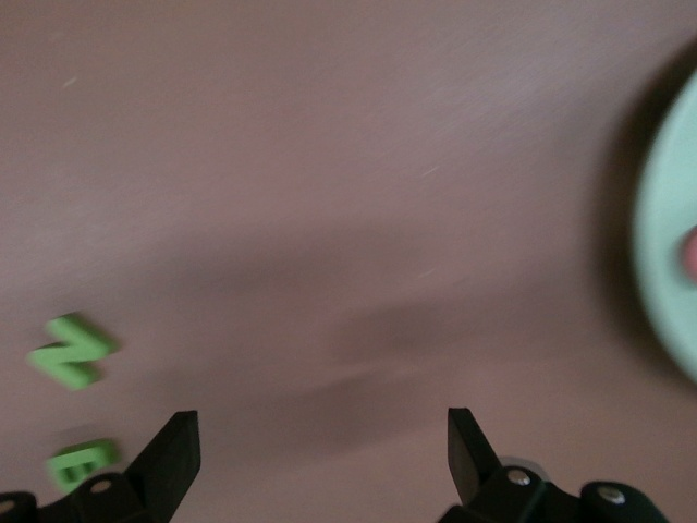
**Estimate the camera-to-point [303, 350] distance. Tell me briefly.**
Its depth is about 21.9 cm.

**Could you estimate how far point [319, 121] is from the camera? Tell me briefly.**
It's about 19.9 cm away.

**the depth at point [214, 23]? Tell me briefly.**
Around 19.3 cm.

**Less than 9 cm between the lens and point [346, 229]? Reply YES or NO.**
NO

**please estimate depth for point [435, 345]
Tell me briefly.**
I'd estimate 21.7 cm.

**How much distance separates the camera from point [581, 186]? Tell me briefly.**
Looks like 19.9 cm.

